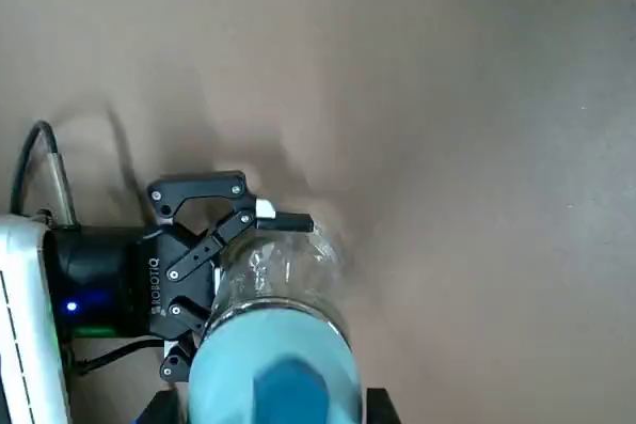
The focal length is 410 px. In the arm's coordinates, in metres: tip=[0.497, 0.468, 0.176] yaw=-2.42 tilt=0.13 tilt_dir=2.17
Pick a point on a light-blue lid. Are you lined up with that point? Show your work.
Light-blue lid: at (274, 414)
Going straight down, the gripper lands at: (275, 400)
Error right in the picture: about 0.004 m
Error up in the picture: about 0.022 m (measured in the arm's xy plane; from this camera angle, the point appears below the landing spot)
Picture right, in the arm's axes = (cos(yaw), sin(yaw)) = (cos(-2.42), sin(-2.42)) = (-0.751, -0.661)
Picture up, in the arm's axes = (-sin(yaw), cos(yaw)) = (0.661, -0.751)
Move = error right * picture right + error up * picture up = 0.004 * (-0.751, -0.661) + 0.022 * (0.661, -0.751) = (0.012, -0.019) m
Goal = tip + move = (0.497, 0.468) + (0.012, -0.019) = (0.509, 0.449) m
Length of the move = sqrt(0.012^2 + (-0.019)^2) = 0.022 m
Lined up (within 0.02 m)? 0.022 >= 0.02, so no
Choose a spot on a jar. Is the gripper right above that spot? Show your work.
Jar: at (281, 270)
Going straight down, the gripper lands at: (275, 400)
Error right in the picture: about 0.000 m
Error up in the picture: about 0.037 m
Picture right, in the arm's axes = (cos(yaw), sin(yaw)) = (cos(-2.42), sin(-2.42)) = (-0.751, -0.661)
Picture up, in the arm's axes = (-sin(yaw), cos(yaw)) = (0.661, -0.751)
Move = error right * picture right + error up * picture up = 0.000 * (-0.751, -0.661) + 0.037 * (0.661, -0.751) = (0.024, -0.028) m
Goal = tip + move = (0.497, 0.468) + (0.024, -0.028) = (0.521, 0.440) m
Length of the move = sqrt(0.024^2 + (-0.028)^2) = 0.037 m
Lined up (within 0.02 m)? 0.037 >= 0.02, so no
